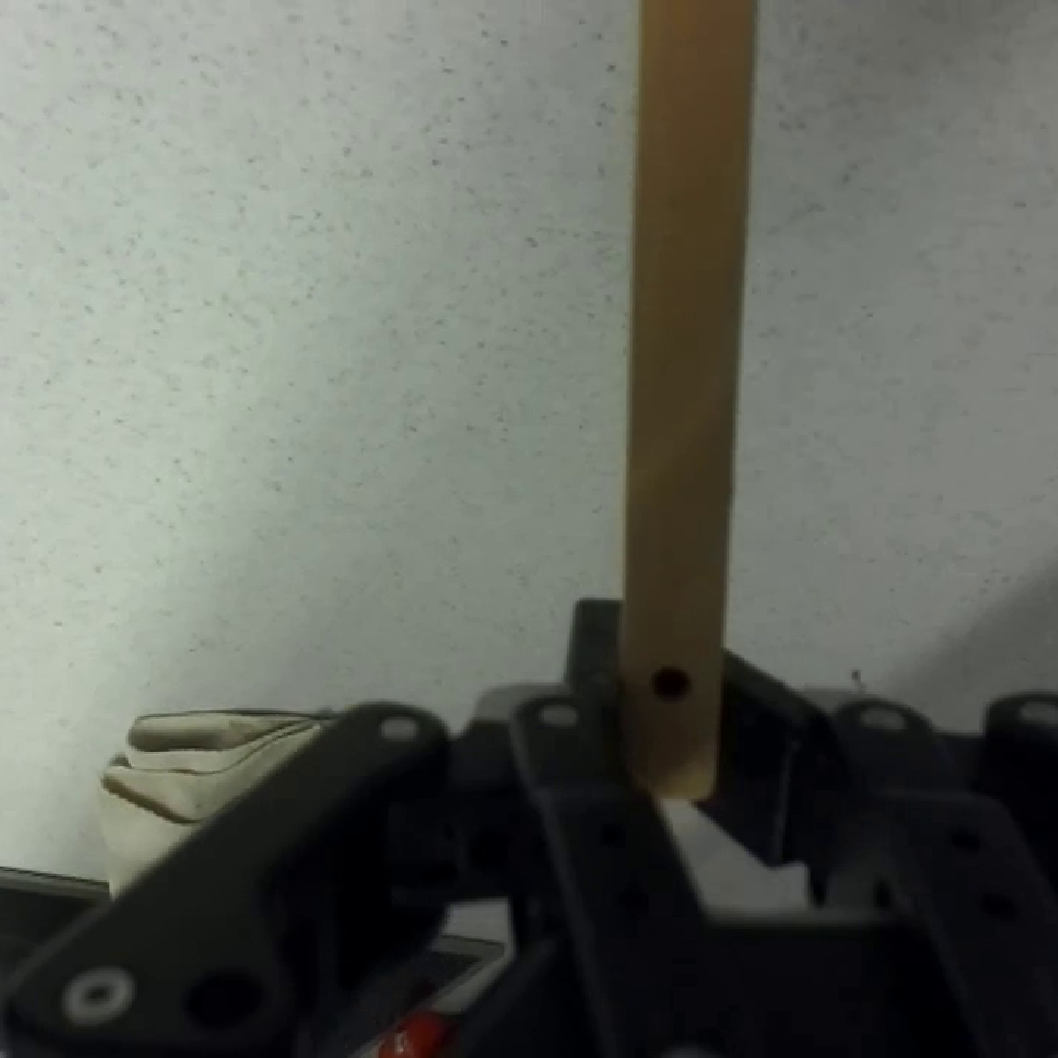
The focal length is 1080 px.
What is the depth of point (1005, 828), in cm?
9.5
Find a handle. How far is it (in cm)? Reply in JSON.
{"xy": [686, 369], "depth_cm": 11.5}
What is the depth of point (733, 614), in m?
0.471
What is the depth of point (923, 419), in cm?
38.9
